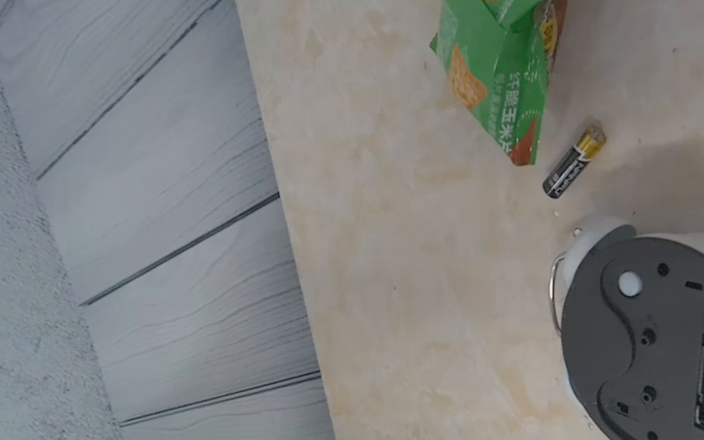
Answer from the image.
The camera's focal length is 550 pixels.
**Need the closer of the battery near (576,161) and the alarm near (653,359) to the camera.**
The alarm.

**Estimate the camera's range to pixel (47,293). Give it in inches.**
29.7 inches.

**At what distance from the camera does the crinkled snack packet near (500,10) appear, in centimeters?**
29.4 centimeters.

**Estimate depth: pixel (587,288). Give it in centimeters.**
27.1 centimeters.

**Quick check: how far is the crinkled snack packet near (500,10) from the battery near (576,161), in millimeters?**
94 millimeters.

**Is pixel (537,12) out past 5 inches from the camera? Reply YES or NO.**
YES.

